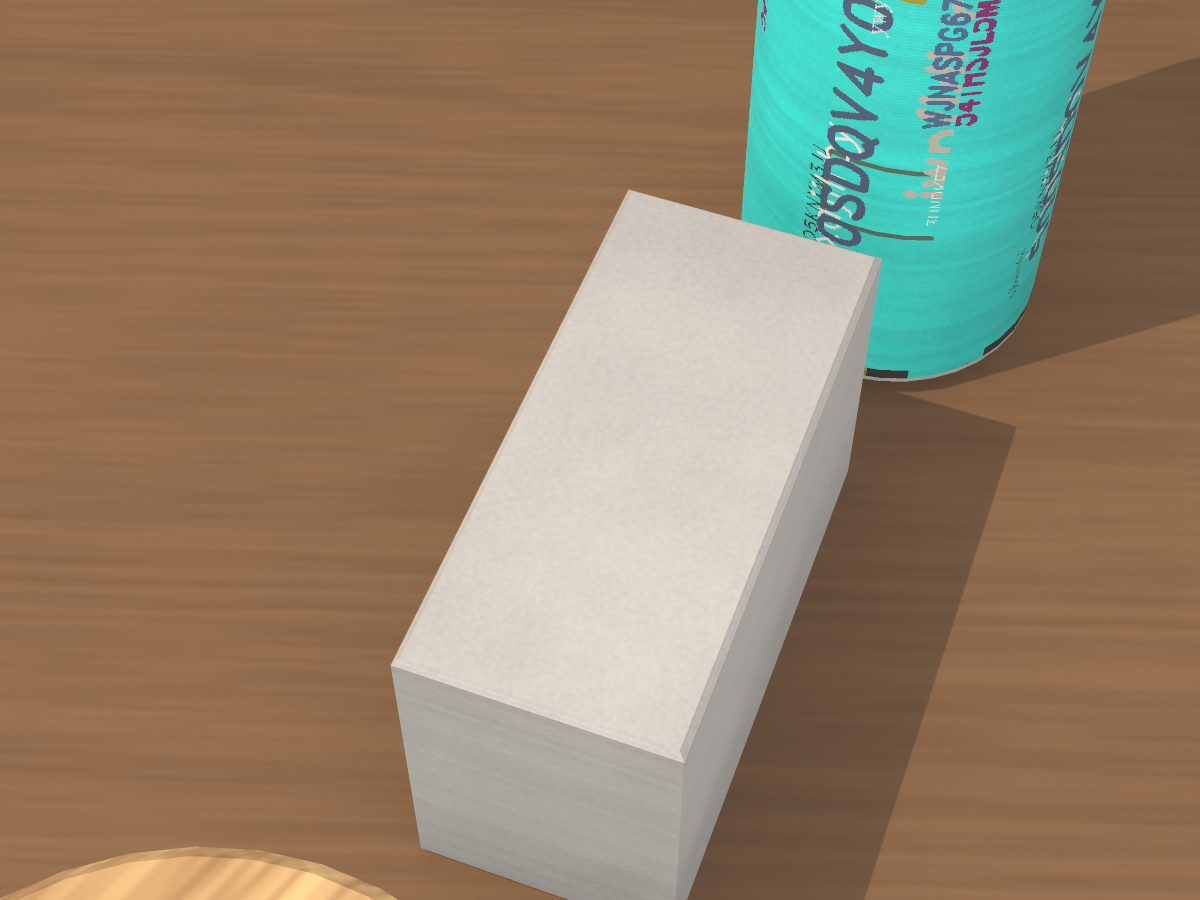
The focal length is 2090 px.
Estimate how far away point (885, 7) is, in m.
0.30
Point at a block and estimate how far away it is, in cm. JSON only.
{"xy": [636, 556], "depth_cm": 28.0}
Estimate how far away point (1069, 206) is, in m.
0.39
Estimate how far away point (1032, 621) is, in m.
0.34
